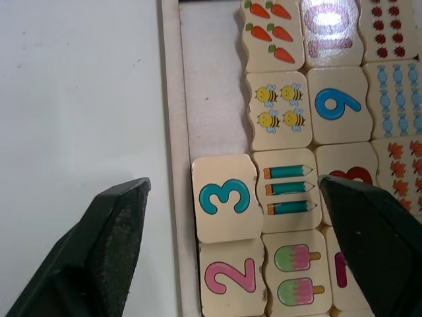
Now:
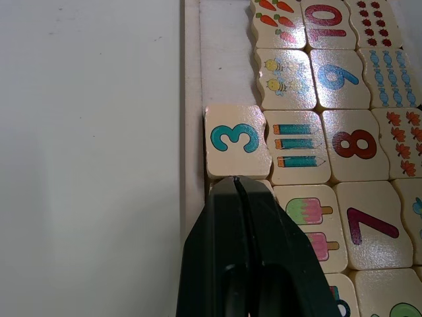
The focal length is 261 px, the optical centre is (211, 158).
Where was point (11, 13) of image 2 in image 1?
out of view
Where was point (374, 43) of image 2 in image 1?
[385, 55]
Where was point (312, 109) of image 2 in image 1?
[307, 147]
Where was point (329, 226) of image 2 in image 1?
[316, 271]
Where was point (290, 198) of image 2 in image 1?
[279, 246]
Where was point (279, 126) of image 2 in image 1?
[270, 169]
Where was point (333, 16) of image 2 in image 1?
[338, 19]
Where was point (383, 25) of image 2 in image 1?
[398, 27]
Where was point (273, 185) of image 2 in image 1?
[262, 233]
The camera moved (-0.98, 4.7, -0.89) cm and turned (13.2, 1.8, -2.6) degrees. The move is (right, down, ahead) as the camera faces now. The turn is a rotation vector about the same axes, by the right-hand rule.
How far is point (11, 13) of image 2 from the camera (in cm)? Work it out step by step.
Same point in image 1: out of view, so can't triangulate
Estimated depth ≈ 13.7 cm
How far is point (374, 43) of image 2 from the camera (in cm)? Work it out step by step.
Same point in image 1: (385, 55)
Lens distortion: too large to triangulate
Estimated depth ≈ 14.1 cm
